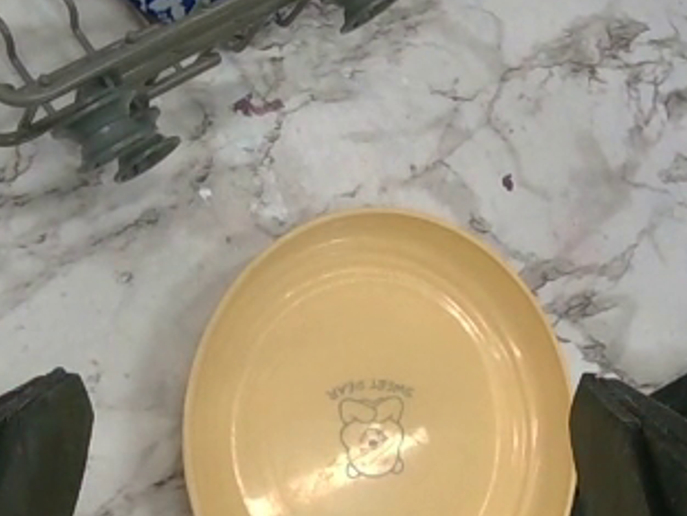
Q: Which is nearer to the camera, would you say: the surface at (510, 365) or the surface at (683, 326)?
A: The nearer one is the surface at (510, 365).
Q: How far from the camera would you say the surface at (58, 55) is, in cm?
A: Around 36.0cm.
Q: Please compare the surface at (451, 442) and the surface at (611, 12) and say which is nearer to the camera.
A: The surface at (451, 442), by the look of it.
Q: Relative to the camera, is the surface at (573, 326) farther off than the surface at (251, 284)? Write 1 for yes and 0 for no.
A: 1
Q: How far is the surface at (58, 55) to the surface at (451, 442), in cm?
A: They're about 24.6cm apart.
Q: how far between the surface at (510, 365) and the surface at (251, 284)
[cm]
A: Just about 14.6cm.
